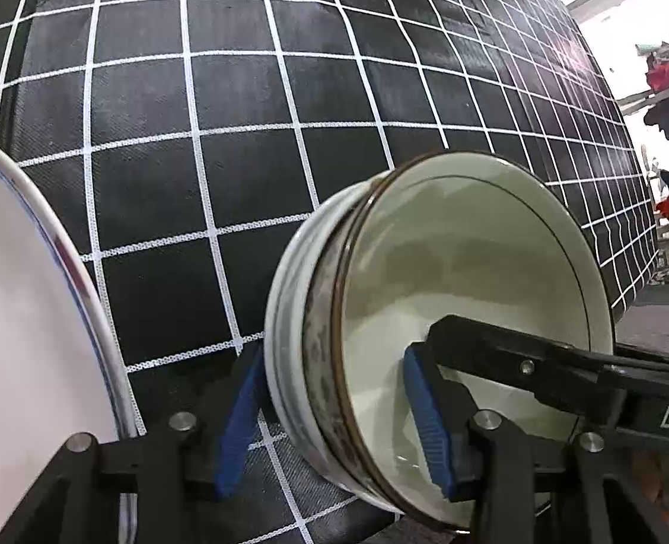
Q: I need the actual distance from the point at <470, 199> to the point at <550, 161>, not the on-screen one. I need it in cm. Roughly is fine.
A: 24
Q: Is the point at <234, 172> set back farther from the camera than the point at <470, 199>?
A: Yep.
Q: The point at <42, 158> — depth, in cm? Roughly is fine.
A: 11
